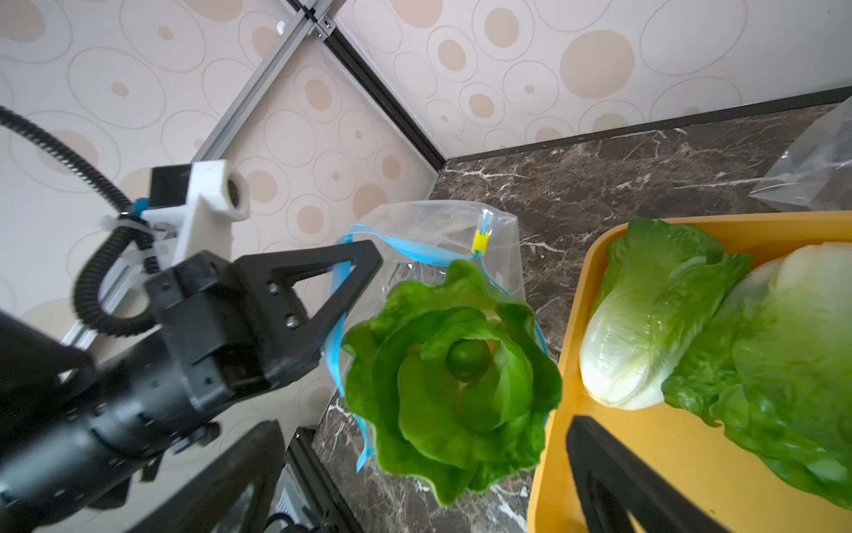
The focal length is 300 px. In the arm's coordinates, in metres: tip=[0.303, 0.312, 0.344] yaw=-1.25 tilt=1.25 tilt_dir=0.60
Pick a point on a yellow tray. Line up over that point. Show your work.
Yellow tray: at (717, 474)
Spot straight below the gripper: (638, 497)
Error right in the image ≈ 0.068 m
Error up in the image ≈ 0.013 m
Image right, in the arm's axes = (cos(yaw), sin(yaw)) = (cos(-1.25), sin(-1.25)) = (0.315, -0.949)
Image up, in the arm's axes = (-sin(yaw), cos(yaw)) = (0.949, 0.315)
Move = error right × image right + error up × image up = 0.068 × (0.315, -0.949) + 0.013 × (0.949, 0.315) = (0.034, -0.060) m
New position = tip + move = (0.303, 0.312) + (0.034, -0.060) = (0.337, 0.252) m
Distance to move = √(0.034² + (-0.060)²) = 0.069 m
Lined up before moving (within 0.02 m)? 0.069 ≥ 0.02, so no
